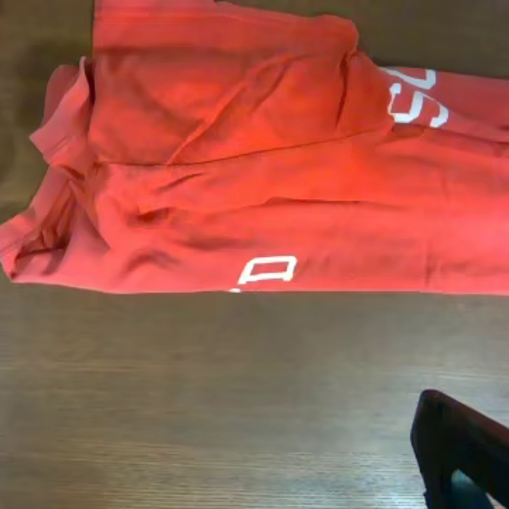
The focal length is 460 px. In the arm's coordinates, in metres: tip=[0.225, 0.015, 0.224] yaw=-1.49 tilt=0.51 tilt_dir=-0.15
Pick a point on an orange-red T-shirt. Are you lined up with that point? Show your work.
Orange-red T-shirt: pixel (273, 167)
Going straight down, the gripper lands at: (152, 315)
Gap right in the picture ≈ 0.078 m
Gap up in the picture ≈ 0.102 m
Picture right, in the arm's axes = (cos(yaw), sin(yaw)) = (cos(-1.49), sin(-1.49)) = (0.081, -0.997)
Picture up, in the arm's axes = (-sin(yaw), cos(yaw)) = (0.997, 0.081)
Move = gap right × picture right + gap up × picture up = 0.078 × (0.081, -0.997) + 0.102 × (0.997, 0.081) = (0.108, -0.070) m
Goal = tip + move = (0.225, 0.015) + (0.108, -0.070) = (0.333, -0.055) m
Distance to move = √(0.108² + (-0.070)²) = 0.129 m
Lined up (within 0.02 m)? 0.129 ≥ 0.02, so no
